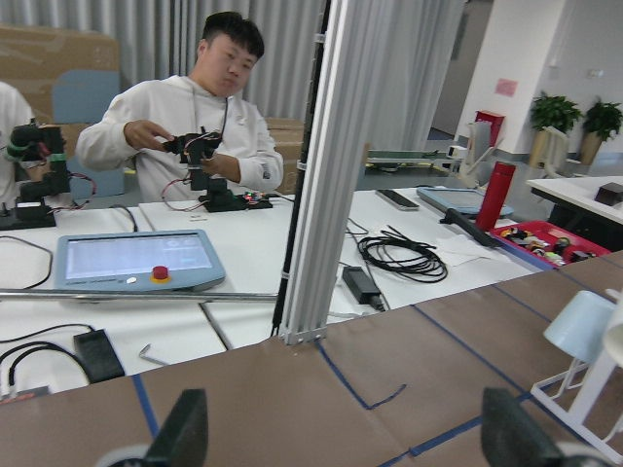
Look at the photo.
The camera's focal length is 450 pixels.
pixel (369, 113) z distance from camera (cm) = 50.6
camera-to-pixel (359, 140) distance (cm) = 51.4
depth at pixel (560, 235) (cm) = 124.8
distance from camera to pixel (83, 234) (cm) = 85.9
